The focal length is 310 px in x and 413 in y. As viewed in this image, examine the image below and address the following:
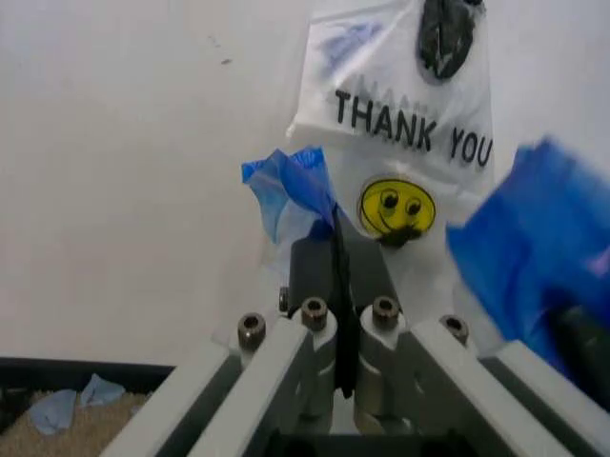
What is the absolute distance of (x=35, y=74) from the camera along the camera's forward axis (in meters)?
0.317

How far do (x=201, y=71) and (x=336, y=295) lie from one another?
0.319m

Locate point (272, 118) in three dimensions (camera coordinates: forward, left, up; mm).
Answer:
(385, 39, 105)

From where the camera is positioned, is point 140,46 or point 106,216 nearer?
point 140,46

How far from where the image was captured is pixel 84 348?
1.541 feet

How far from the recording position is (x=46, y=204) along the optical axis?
1.218 ft

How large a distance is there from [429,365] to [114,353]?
542 millimetres

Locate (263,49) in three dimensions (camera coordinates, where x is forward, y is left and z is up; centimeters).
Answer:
(35.3, 4.5, 15.6)

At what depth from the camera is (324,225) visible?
12.8 cm

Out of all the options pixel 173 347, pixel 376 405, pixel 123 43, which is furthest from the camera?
pixel 173 347

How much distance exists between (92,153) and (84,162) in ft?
0.045

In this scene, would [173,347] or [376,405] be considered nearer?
[376,405]

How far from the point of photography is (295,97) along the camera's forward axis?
1.237ft

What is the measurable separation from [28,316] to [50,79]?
26.3 centimetres

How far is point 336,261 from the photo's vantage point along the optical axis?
111 millimetres

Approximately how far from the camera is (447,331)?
0.241 feet

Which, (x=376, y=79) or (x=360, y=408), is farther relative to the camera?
(x=376, y=79)

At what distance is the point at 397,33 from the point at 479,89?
12.4 cm

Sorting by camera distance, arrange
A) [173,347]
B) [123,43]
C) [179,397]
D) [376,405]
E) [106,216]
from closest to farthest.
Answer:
1. [179,397]
2. [376,405]
3. [123,43]
4. [106,216]
5. [173,347]

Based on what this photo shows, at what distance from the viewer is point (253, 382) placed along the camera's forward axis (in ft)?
0.212

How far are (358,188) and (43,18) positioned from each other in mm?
355

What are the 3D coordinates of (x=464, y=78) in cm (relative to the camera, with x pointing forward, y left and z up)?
(37.0, -19.4, 13.7)

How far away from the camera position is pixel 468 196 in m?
0.428
